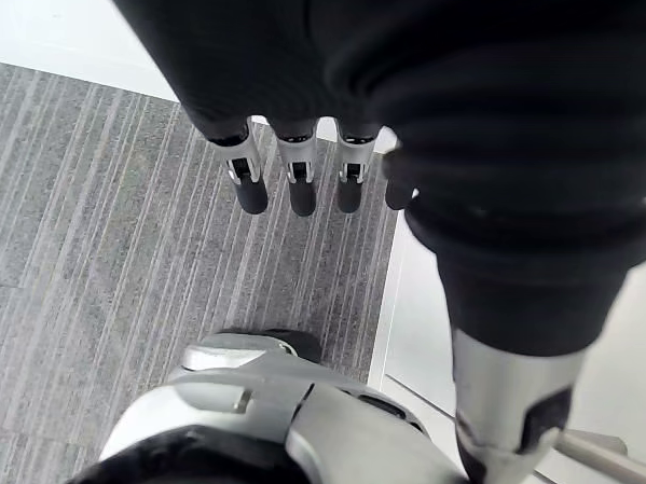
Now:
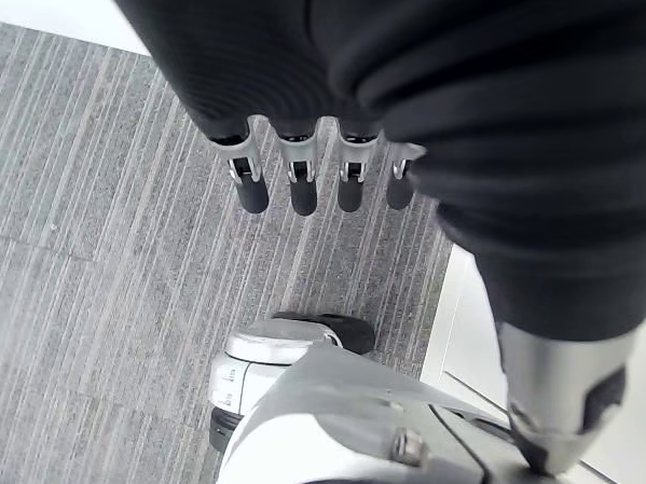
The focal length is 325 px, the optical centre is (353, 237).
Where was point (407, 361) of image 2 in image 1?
[354, 369]
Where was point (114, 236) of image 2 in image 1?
[43, 260]
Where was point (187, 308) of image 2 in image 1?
[123, 331]
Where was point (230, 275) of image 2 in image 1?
[170, 294]
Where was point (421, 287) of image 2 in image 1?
[363, 295]
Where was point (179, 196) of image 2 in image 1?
[113, 216]
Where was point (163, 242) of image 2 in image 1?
[96, 264]
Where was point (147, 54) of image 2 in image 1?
[79, 75]
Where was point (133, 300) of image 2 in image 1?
[63, 326]
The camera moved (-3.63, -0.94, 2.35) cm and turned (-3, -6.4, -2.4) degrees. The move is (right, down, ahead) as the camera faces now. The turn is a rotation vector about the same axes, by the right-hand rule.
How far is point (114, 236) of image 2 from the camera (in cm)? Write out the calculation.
Same point in image 1: (43, 260)
Lens distortion: small
Corrected for the turn = (43, 260) rotated by (3, 6.4, 2.4) degrees = (106, 231)
Disparity in x = 106 - 114 = -8 px, too small to triangulate
Depth: about 54.9 cm
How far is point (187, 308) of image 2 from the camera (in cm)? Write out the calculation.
Same point in image 1: (123, 331)
Lens distortion: small
Corrected for the turn = (123, 331) rotated by (3, 6.4, 2.4) degrees = (173, 299)
Disparity in x = 173 - 187 = -14 px
Pixels from centre = 173 - 353 = -180 px
Depth = (focal length * move right - pixels from centre * move ahead) / disparity = (325 * (-3.63) - (-180) * 2.35) / (-14) = (-1179.75 - (-423)) / (-14) = -756.75 / (-14) = 54.1 cm
